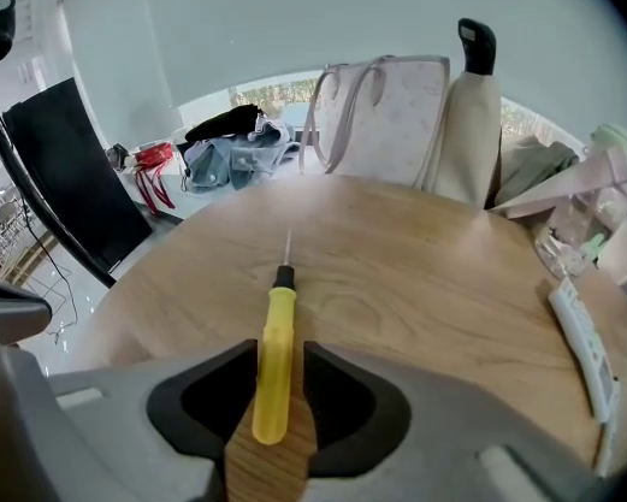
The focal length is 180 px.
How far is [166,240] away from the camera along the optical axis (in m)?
0.18

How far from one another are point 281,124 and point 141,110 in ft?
3.19

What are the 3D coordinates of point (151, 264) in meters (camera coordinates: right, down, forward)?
(-0.184, 0.016, 0.158)

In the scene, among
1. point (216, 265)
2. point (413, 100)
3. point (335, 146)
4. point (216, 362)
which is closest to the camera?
point (216, 362)

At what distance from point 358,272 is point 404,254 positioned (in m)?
0.05

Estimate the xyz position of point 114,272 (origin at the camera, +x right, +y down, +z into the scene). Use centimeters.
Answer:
(-116.5, 13.5, 69.2)

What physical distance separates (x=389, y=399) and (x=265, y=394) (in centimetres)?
7.4

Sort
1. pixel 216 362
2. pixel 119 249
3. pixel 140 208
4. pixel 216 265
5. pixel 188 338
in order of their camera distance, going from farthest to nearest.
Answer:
pixel 140 208, pixel 119 249, pixel 216 265, pixel 188 338, pixel 216 362

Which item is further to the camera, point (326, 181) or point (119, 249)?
point (119, 249)

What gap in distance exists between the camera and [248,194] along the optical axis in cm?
24.9

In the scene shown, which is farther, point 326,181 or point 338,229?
point 326,181

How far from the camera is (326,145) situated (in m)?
0.36

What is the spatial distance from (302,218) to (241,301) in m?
0.11

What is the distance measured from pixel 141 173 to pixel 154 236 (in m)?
0.42

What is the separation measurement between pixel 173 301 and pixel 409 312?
0.636 feet

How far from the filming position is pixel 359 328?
0.392ft

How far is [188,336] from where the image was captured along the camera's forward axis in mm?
109

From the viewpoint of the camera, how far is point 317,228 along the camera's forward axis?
0.627ft

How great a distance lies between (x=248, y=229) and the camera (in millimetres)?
193

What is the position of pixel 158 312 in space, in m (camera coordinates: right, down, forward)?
(-0.134, 0.056, 0.120)

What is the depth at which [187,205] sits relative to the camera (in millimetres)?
670

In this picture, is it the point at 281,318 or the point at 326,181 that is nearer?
the point at 281,318

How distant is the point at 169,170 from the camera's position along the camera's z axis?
0.58 m
